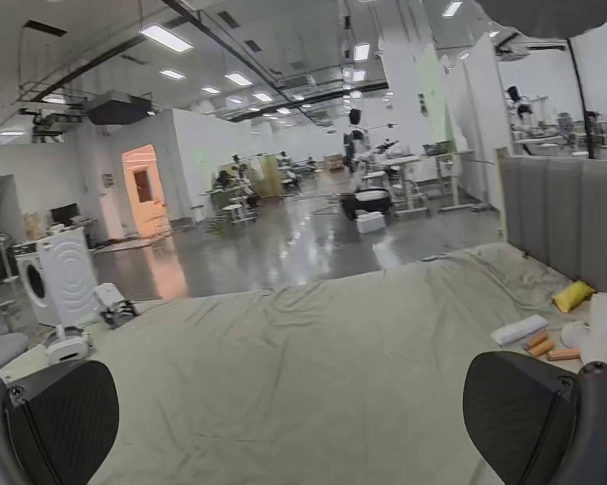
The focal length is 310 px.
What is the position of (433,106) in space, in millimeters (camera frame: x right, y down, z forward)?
(1846, -1868, 3838)

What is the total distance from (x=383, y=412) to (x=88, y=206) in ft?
28.411

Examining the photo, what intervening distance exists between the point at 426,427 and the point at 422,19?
6901 mm

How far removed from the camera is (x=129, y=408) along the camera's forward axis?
640 millimetres

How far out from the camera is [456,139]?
3.404 m

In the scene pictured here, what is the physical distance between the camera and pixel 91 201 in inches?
268.72

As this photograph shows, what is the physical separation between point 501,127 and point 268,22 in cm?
668.5

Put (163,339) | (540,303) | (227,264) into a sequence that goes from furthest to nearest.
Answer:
(227,264), (163,339), (540,303)

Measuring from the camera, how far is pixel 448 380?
0.566 m

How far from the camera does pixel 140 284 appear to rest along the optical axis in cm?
359.7

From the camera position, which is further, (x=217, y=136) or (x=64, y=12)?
(x=217, y=136)

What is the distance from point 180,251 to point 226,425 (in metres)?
4.804

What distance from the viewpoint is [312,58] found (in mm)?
7325

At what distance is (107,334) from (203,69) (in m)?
7.927

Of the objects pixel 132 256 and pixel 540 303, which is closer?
pixel 540 303

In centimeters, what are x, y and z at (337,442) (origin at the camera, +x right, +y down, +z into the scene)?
(6.3, 36.5, 49.5)

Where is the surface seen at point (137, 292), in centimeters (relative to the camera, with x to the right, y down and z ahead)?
(-191.8, 62.0, 326.8)

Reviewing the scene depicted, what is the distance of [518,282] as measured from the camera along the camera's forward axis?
806 millimetres

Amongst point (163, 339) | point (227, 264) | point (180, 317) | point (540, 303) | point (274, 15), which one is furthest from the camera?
point (274, 15)

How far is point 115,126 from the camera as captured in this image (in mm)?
6847

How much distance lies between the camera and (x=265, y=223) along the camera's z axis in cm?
577.8

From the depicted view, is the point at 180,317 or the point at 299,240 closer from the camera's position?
the point at 180,317

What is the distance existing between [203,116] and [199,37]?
2.007 meters
